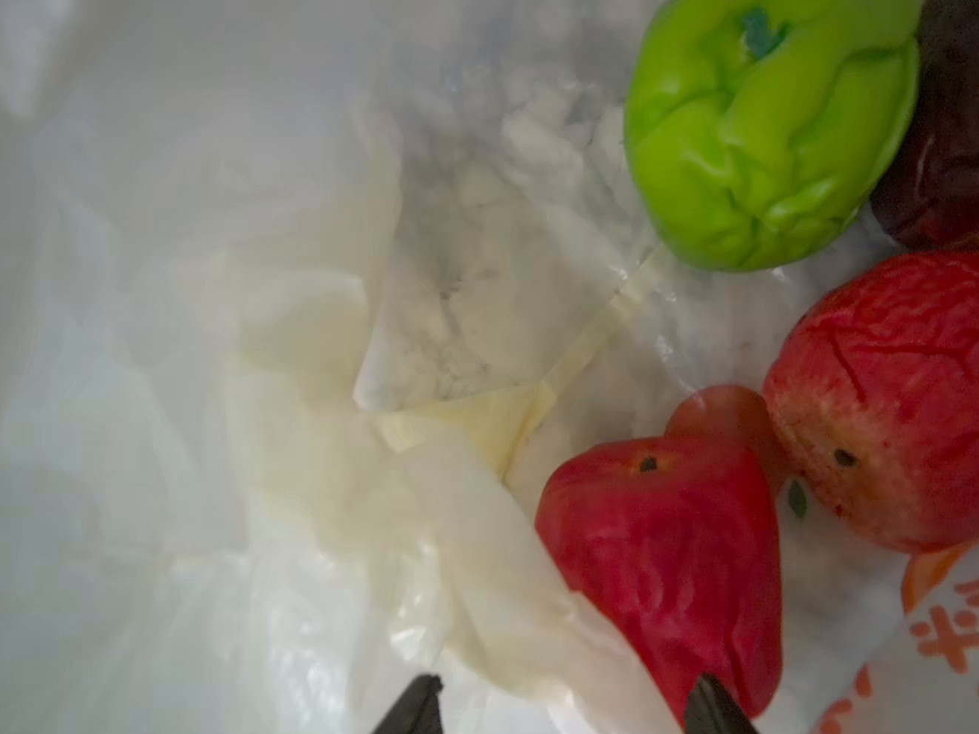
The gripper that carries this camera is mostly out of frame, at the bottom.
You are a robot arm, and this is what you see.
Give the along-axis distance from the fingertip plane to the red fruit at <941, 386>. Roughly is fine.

0.04 m or so.

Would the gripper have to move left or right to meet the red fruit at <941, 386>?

Right, judging by the image.

